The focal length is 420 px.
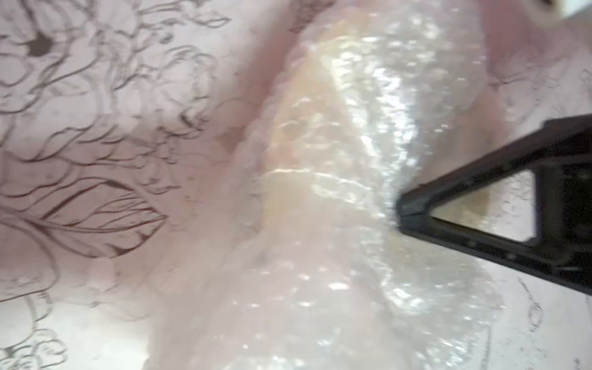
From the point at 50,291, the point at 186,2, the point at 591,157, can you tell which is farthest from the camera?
the point at 591,157

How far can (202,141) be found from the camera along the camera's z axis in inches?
6.41

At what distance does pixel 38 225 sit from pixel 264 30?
11.2 cm

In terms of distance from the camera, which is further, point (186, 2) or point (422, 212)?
point (422, 212)

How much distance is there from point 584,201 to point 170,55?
171 mm

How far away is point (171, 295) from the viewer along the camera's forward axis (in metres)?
0.158

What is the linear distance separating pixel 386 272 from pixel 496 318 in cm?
15.7

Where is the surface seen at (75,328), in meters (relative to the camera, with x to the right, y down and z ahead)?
(-0.078, 0.048, 0.136)

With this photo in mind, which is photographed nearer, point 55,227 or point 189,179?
point 55,227

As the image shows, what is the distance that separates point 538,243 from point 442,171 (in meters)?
0.048

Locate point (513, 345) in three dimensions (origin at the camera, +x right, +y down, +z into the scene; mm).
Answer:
(149, 107, 315)

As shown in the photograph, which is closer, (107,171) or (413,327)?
(107,171)

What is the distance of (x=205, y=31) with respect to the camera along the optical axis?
16.2 cm

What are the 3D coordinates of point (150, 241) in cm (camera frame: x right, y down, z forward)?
(-5.6, 2.0, 15.2)

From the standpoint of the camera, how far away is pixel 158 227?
0.154m

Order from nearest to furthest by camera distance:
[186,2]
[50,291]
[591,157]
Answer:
[50,291]
[186,2]
[591,157]

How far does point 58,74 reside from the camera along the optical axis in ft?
0.430

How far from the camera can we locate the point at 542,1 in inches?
7.75

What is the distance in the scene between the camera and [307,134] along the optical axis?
0.549ft

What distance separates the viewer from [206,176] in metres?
0.165

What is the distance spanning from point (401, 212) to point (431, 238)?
17 mm

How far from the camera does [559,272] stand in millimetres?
187

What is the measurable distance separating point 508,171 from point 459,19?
0.064 metres
